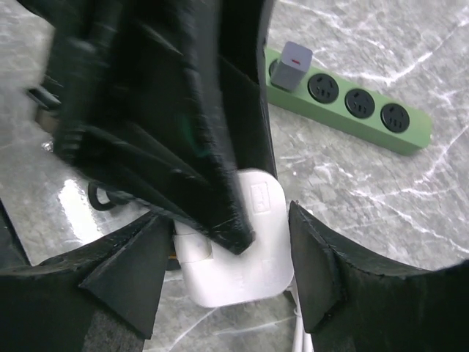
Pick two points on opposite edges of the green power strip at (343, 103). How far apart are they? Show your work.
Real size: about 5.3 cm
Opposite edges: (334, 128), (352, 83)
Size in the image = sqrt((352 - 334)^2 + (128 - 83)^2) = 48 px
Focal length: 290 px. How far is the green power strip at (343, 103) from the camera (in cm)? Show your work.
Distance from the camera = focal length * real size / size in the image = 290 * 5.3 / 48 = 32.0 cm
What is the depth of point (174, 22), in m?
0.079
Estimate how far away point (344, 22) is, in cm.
38.1
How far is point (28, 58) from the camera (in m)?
0.284
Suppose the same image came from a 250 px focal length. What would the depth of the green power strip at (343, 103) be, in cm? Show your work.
Distance from the camera = focal length * real size / size in the image = 250 * 5.3 / 48 = 27.6 cm
